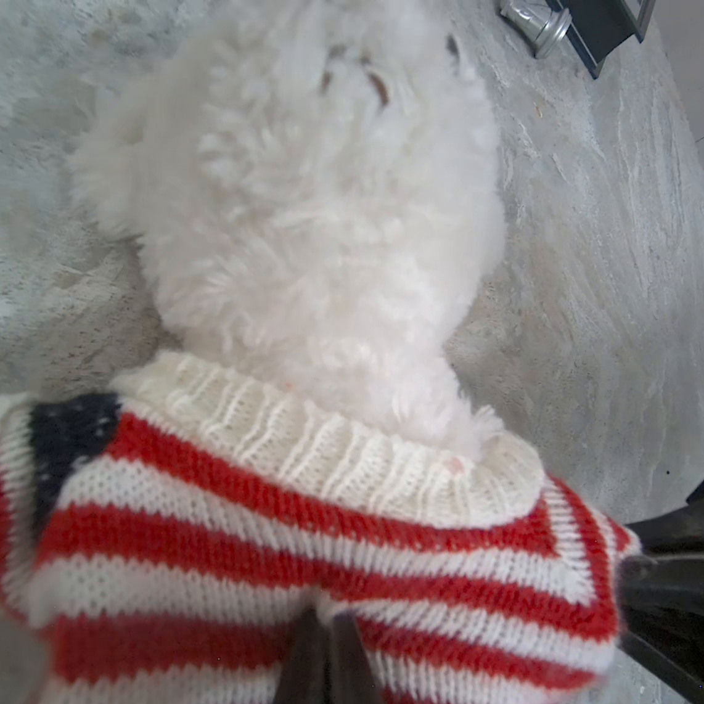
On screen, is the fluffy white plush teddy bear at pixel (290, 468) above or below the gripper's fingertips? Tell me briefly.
In the 2D image, the fluffy white plush teddy bear at pixel (290, 468) is above the gripper's fingertips.

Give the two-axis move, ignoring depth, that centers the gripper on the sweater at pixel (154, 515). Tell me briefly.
Approximately 0.032 m to the left and 0.033 m up.

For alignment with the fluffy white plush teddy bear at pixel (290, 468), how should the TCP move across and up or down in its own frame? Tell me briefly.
Approximately 0.006 m to the left and 0.037 m up.

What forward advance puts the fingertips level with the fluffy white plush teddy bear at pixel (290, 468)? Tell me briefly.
Approx. 0.008 m.

